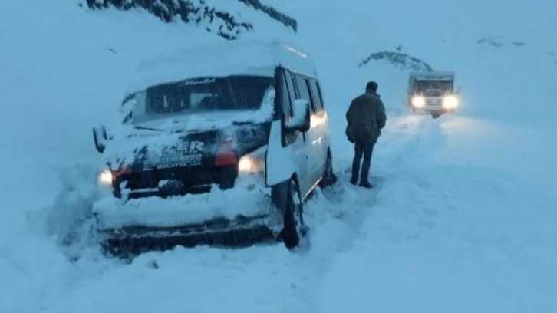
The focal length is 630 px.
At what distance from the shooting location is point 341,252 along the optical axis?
636 cm

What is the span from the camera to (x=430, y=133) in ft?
67.7

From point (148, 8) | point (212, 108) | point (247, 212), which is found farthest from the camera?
point (148, 8)

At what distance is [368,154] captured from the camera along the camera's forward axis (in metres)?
10.5

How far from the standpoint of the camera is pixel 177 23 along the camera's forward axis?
762 inches

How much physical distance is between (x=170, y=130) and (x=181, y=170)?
67cm

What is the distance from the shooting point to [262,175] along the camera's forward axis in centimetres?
595

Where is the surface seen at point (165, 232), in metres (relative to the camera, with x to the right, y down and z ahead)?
(-1.06, 0.71, 5.86)

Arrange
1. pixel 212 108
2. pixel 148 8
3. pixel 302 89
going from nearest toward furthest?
pixel 212 108 → pixel 302 89 → pixel 148 8

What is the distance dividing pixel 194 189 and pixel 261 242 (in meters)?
0.85

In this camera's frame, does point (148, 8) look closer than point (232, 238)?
No

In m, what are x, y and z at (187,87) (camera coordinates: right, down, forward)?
(-1.03, -0.78, 7.09)

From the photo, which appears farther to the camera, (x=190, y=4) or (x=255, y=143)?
(x=190, y=4)

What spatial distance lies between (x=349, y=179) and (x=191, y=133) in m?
5.27

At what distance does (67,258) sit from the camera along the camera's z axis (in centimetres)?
608

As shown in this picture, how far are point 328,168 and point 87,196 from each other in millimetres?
4157

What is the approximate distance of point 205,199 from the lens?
5.80 m

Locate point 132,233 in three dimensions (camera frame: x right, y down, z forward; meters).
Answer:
(-1.38, 0.73, 5.93)

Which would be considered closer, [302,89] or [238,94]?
[238,94]

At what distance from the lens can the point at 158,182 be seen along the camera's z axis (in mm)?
5988

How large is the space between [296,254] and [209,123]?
1593 millimetres

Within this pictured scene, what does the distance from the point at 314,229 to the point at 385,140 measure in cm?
1163

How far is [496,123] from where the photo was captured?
1059 inches
